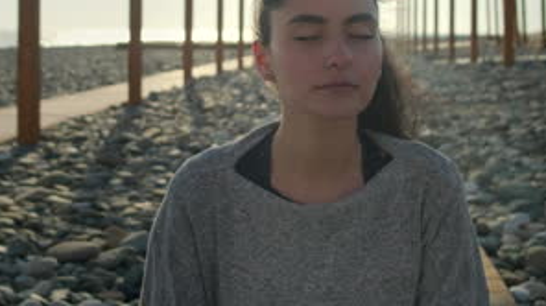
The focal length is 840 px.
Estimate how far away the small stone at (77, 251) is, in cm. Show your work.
Edge pixels: (47, 251), (100, 251)
True span ≈ 24.4 cm
Span in pixels = 100 - 47 = 53 px
Distance from the camera = focal length * true span / span in pixels = 840 * 24.4 / 53 = 386.7 cm
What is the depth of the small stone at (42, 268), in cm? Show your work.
Edge pixels: (23, 266), (57, 266)
True span ≈ 15.0 cm
Span in pixels = 57 - 23 = 34 px
Distance from the camera = focal length * true span / span in pixels = 840 * 15.0 / 34 = 370.6 cm
